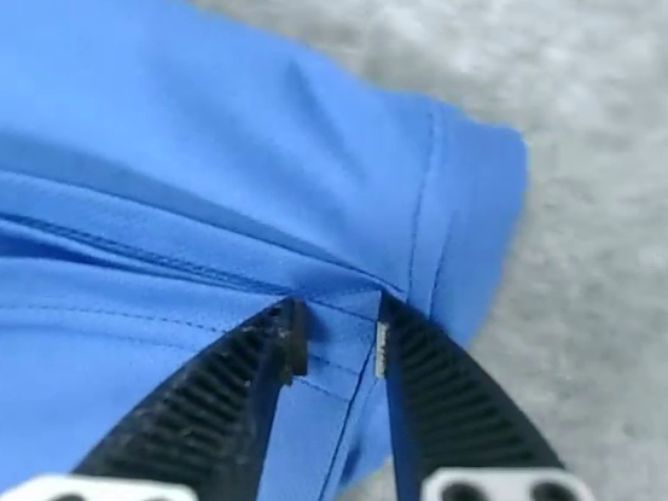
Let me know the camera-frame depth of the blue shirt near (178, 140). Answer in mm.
Its depth is about 113 millimeters.

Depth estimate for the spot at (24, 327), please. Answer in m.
I'd estimate 0.127 meters.

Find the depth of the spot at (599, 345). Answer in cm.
That's 13.5 centimeters.

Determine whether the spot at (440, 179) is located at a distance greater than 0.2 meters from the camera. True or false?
False.

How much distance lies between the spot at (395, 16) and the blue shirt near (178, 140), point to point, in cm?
Roughly 5.0 centimeters in a straight line.

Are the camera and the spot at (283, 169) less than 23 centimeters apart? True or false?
True.

